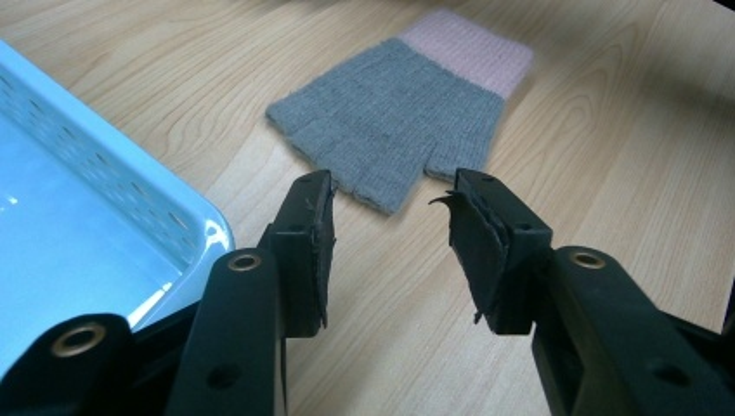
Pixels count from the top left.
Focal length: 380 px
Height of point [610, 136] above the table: 0.0cm
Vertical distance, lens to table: 16.8cm
